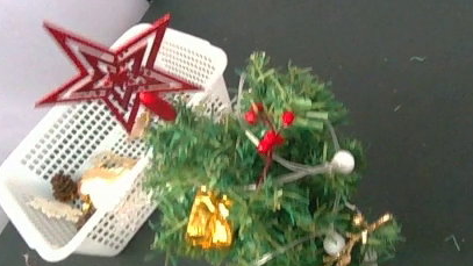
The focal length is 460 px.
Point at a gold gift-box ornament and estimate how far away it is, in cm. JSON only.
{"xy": [209, 228], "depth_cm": 29.5}
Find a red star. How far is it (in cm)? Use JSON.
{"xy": [113, 77], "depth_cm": 23.4}
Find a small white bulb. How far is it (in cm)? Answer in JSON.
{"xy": [343, 162], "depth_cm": 30.5}
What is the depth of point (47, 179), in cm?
73.0
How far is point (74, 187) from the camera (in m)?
0.727
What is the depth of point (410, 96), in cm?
57.0
